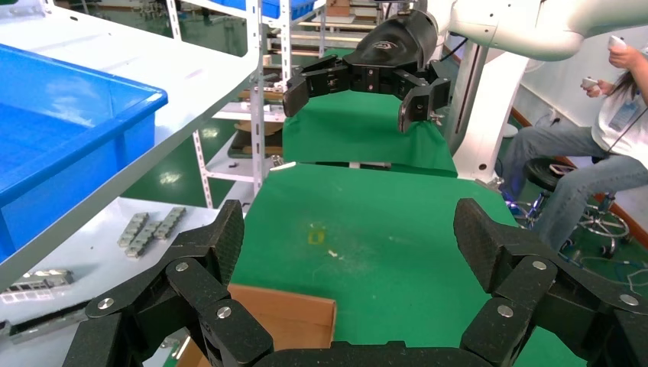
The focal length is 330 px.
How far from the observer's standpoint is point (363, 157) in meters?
1.41

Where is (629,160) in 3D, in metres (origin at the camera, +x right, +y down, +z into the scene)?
(1.467, -0.132, 1.589)

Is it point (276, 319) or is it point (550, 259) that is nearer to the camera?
point (550, 259)

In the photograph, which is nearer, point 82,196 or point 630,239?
point 82,196

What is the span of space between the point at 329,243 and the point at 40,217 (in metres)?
0.47

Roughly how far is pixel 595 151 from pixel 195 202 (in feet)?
7.72

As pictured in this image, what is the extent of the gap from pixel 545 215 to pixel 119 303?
1953mm

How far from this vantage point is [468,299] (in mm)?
559

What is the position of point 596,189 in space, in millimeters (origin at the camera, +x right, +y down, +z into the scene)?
(1282, 11, 1556)

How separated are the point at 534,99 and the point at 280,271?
3.79 m

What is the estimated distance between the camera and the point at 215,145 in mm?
2727

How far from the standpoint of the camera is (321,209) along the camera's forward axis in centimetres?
74.4

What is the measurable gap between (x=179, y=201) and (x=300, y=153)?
111.2cm

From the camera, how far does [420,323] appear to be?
0.52 m

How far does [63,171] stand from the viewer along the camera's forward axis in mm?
263

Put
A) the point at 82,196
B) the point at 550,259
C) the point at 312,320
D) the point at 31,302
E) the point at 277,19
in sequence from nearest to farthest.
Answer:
the point at 550,259, the point at 82,196, the point at 312,320, the point at 31,302, the point at 277,19

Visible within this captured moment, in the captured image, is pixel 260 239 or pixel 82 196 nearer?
pixel 82 196

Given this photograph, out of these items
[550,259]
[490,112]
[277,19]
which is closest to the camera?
[550,259]

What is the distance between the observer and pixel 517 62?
1.64m

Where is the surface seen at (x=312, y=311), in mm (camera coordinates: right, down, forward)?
(-19, 182, 489)

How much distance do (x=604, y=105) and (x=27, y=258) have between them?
2309 mm

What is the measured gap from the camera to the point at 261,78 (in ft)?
2.27

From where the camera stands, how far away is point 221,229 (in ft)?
0.42
